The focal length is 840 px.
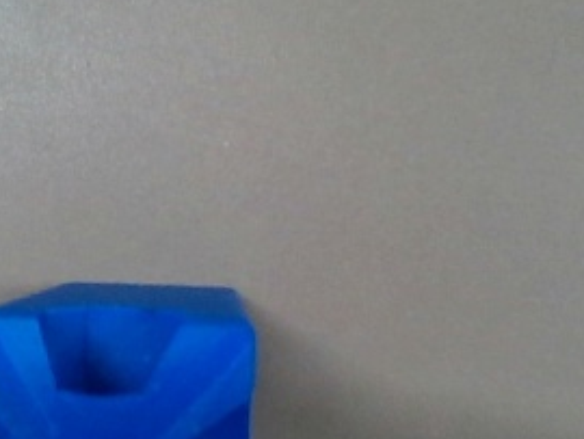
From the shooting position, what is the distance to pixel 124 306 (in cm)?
13.8

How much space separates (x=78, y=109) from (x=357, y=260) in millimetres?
79

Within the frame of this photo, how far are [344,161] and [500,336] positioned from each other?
0.189 ft

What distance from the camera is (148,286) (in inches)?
7.88

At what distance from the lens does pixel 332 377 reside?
210 millimetres

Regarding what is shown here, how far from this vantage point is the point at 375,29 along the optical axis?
213 millimetres

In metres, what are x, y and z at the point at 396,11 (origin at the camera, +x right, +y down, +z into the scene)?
(0.025, -0.051, 0.214)

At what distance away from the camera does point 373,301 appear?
0.693ft

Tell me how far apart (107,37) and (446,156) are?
89 millimetres

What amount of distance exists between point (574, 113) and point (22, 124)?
0.136 m

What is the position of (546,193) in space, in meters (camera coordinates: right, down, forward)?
(0.061, -0.006, 0.216)

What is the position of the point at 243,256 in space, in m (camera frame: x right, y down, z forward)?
(-0.012, 0.009, 0.209)

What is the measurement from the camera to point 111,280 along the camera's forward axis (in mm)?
206

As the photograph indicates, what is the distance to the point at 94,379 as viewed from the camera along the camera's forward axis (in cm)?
13.2

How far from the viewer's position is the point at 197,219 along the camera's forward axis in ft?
0.682

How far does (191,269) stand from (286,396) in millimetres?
40

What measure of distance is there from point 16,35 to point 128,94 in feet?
0.106

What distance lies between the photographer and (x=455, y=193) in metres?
0.214
